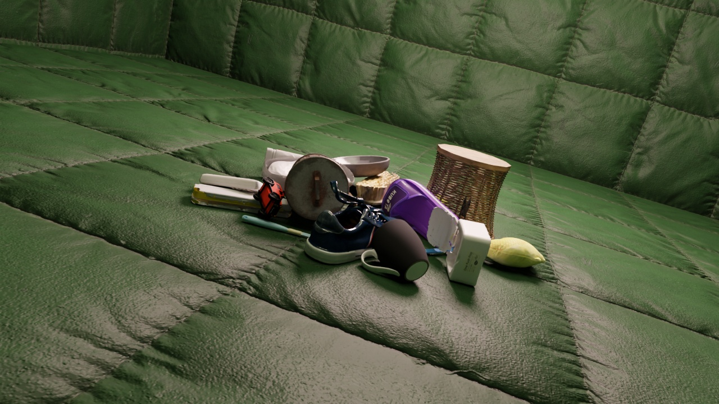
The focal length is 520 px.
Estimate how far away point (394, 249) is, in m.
0.905
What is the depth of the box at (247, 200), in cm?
108.8
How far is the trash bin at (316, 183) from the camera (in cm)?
112.3
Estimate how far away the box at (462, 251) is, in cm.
104.7
